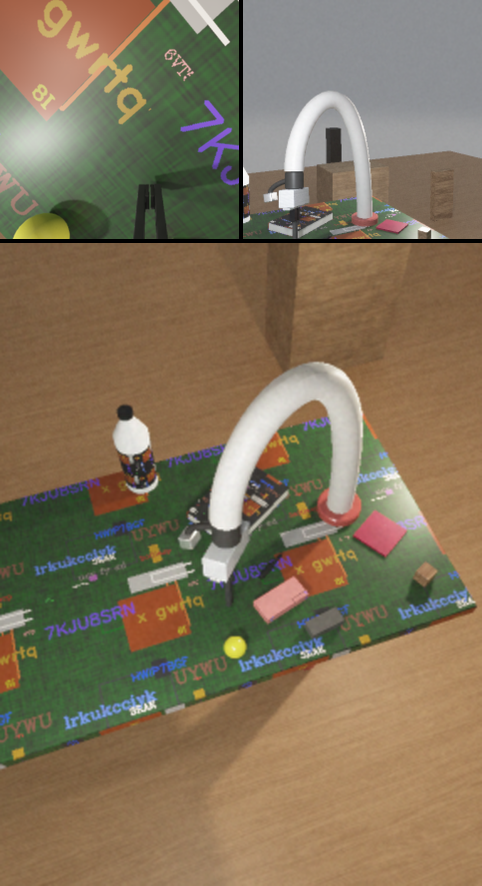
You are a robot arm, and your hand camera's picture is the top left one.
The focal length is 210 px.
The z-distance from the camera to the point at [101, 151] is 159 millimeters.
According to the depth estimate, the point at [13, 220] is 206 millimeters from the camera.
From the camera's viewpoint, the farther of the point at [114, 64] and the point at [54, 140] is the point at [54, 140].
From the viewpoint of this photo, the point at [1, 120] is 183 millimeters away.
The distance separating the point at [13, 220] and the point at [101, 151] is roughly 117 millimeters.
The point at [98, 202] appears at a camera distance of 171 millimeters.
